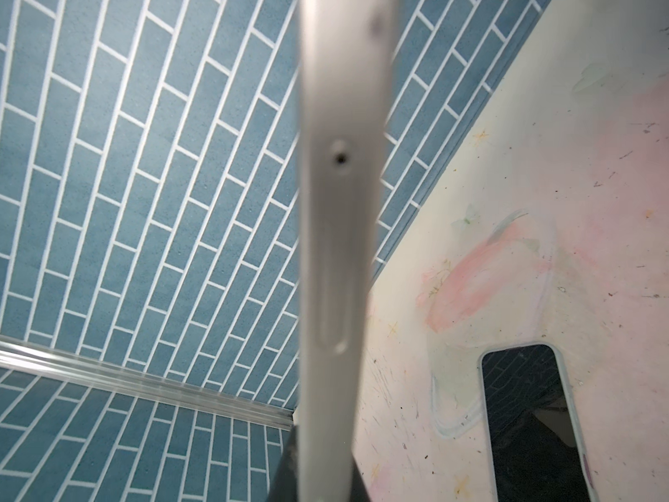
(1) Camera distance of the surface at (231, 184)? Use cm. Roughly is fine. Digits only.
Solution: 47
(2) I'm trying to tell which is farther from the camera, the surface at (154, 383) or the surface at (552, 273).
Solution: surface at (154, 383)
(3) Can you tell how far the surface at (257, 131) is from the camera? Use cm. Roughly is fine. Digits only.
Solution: 46
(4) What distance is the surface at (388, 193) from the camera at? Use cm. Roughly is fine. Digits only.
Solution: 56
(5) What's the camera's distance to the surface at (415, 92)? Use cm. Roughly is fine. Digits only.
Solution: 51
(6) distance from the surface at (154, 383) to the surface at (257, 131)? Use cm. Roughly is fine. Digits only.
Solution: 51
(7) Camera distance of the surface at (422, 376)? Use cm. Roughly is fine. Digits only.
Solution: 39
